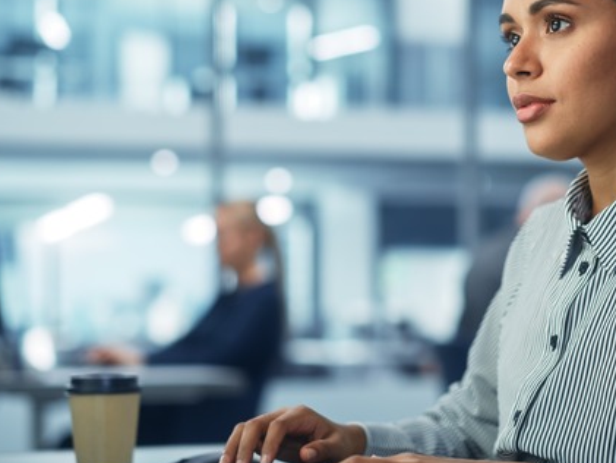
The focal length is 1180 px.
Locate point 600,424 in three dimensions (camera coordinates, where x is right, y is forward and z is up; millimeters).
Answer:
(304, 1207, -201)

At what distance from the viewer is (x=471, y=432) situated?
1547mm

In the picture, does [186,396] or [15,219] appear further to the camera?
[15,219]

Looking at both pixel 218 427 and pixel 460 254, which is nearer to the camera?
pixel 218 427

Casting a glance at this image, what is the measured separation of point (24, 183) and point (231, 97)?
102 centimetres

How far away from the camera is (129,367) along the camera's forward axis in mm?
3852

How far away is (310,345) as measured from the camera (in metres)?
5.59

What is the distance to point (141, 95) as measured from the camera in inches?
219

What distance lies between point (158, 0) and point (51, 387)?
2.71 meters

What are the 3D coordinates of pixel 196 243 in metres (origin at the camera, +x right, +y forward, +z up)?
(-0.51, 5.54, -0.06)

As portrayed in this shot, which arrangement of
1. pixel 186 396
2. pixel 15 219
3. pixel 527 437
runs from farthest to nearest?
pixel 15 219
pixel 186 396
pixel 527 437

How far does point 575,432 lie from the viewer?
123 cm

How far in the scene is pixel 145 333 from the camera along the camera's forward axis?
217 inches

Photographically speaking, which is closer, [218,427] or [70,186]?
[218,427]

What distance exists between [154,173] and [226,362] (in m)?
1.89

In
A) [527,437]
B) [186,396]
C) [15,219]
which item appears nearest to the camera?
[527,437]

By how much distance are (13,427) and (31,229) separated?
91 centimetres

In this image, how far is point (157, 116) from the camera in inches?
219

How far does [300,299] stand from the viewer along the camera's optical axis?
5.68m

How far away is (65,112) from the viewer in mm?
5542

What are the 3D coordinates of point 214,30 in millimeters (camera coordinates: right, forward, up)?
(-433, 5524, 936)

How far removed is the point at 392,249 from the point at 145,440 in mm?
2380

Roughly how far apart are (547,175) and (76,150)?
2.26 metres
